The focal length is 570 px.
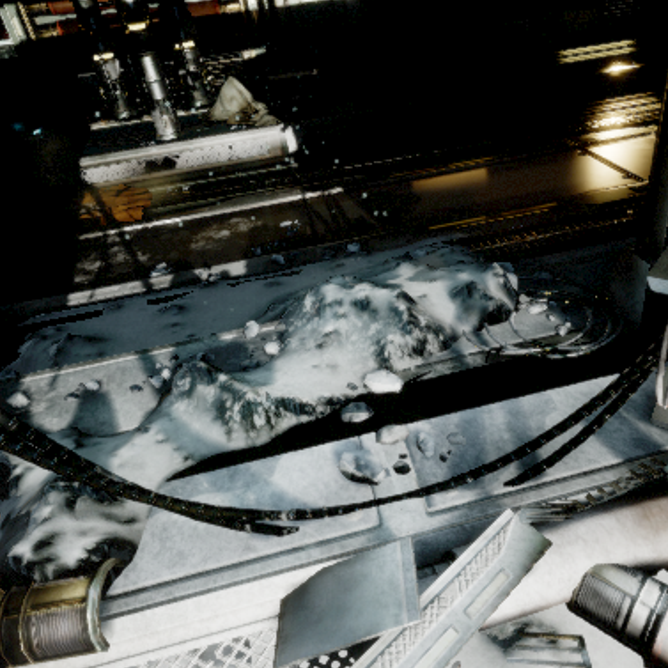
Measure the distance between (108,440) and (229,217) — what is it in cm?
414

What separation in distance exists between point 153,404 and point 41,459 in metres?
1.22

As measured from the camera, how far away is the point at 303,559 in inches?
88.1

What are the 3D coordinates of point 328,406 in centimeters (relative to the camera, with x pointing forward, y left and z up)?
(291, 1, -36)

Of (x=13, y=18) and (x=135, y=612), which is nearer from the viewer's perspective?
(x=135, y=612)

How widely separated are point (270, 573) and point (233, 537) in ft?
0.81

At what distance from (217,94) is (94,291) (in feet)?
18.5

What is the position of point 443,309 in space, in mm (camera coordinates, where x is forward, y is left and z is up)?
(3340, -667, 152)

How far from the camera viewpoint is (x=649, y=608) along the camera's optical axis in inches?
73.7

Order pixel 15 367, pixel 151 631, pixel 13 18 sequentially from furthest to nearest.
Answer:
pixel 13 18, pixel 15 367, pixel 151 631

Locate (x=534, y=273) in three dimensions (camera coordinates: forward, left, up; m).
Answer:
(3.65, -1.34, 0.40)

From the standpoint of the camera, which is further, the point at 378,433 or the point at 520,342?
the point at 520,342

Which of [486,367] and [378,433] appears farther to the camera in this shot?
[486,367]

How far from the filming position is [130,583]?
2.29 meters

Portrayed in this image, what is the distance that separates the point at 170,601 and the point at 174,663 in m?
0.21

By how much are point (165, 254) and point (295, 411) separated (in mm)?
3719

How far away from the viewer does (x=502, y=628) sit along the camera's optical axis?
6.91ft

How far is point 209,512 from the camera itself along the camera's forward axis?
88.6 inches

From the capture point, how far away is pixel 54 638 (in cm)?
206

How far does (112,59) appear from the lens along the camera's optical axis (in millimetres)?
7828

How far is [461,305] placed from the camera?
334 centimetres

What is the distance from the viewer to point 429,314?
10.7ft

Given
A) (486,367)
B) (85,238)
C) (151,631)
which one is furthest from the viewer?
(85,238)
